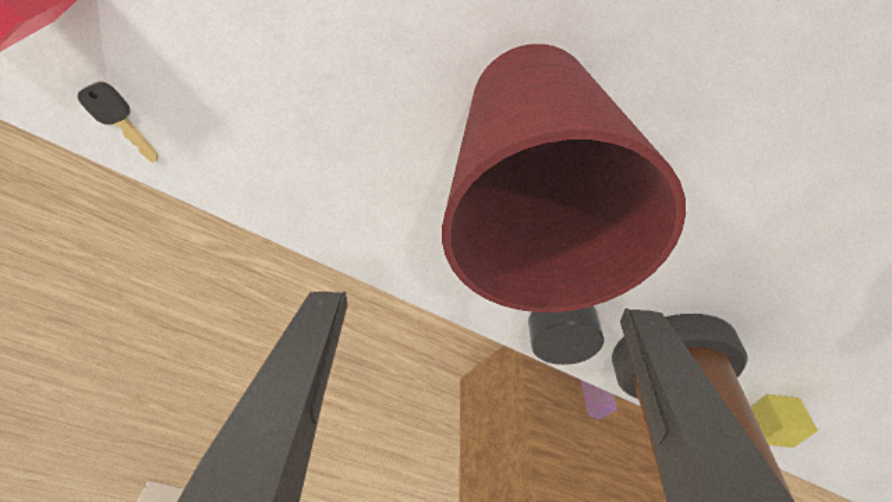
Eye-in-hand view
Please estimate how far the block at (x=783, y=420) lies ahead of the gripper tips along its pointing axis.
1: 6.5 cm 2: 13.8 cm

2

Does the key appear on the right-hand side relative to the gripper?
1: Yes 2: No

2

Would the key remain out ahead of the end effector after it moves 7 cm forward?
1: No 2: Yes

2

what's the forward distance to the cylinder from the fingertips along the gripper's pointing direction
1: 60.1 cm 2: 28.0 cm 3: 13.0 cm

3

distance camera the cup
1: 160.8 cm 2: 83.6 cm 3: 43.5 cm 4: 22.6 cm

4

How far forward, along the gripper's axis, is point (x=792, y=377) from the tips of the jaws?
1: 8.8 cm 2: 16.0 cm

2

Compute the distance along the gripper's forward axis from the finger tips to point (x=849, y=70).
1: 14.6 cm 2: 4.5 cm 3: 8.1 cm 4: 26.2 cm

1

